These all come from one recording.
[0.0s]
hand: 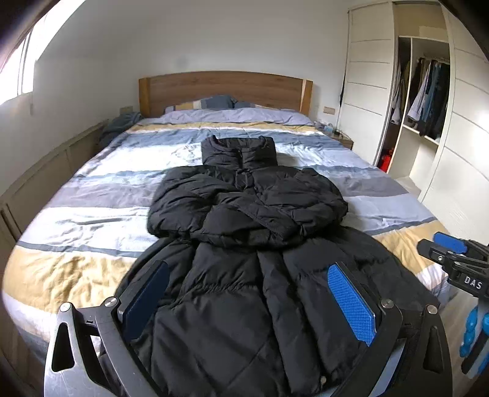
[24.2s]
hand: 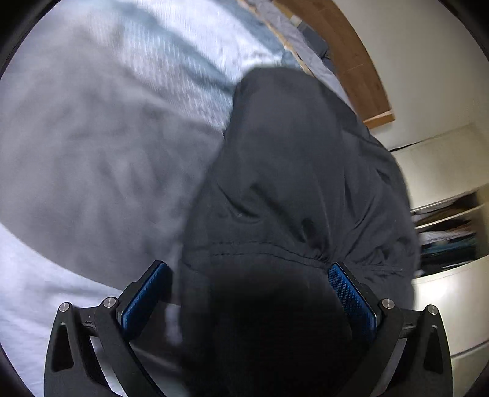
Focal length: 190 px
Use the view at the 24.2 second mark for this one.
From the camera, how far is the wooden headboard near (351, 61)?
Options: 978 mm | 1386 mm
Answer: 978 mm
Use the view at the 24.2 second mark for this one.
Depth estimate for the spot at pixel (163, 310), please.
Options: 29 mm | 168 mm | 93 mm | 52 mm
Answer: 93 mm
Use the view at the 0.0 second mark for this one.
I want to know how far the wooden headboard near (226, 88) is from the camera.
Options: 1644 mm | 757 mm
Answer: 1644 mm
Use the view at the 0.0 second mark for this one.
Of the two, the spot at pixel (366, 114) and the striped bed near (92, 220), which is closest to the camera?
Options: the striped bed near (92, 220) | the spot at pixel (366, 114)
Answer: the striped bed near (92, 220)
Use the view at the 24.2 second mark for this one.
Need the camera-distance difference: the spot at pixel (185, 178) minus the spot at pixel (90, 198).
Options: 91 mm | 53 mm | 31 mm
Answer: 53 mm
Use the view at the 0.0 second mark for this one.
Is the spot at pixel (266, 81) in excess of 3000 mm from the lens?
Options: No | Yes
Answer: No
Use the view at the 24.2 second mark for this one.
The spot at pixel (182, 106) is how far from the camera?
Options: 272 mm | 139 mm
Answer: 139 mm
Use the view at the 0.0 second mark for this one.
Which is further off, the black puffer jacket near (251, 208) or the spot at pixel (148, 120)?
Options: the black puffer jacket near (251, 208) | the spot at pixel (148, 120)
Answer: the spot at pixel (148, 120)
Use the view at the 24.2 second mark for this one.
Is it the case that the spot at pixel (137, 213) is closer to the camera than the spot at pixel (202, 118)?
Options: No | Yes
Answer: Yes
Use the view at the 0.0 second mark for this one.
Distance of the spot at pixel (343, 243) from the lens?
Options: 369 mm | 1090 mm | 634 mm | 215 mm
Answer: 369 mm
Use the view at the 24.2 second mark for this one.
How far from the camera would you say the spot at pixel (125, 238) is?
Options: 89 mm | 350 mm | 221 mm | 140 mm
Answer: 89 mm
